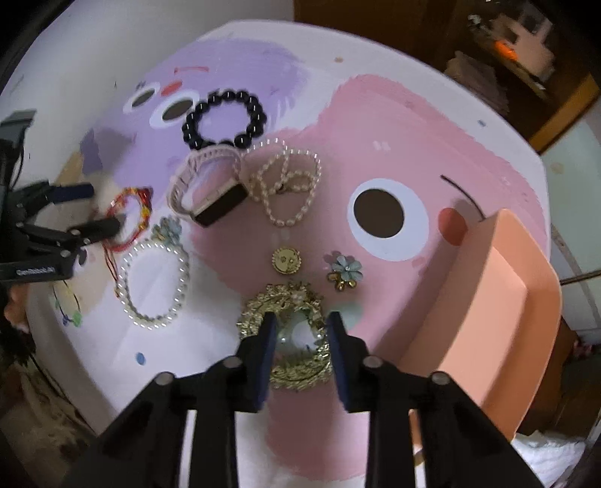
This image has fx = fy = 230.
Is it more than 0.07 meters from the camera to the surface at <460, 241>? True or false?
True
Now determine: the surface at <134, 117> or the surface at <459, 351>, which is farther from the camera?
surface at <134, 117>
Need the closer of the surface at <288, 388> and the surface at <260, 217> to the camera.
surface at <288, 388>
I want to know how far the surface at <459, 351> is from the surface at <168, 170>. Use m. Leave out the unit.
0.294
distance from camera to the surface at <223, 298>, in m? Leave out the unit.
0.151
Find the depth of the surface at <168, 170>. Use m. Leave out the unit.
0.176
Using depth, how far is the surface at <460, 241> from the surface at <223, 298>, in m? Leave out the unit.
0.194
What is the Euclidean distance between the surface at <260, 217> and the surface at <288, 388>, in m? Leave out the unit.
0.123
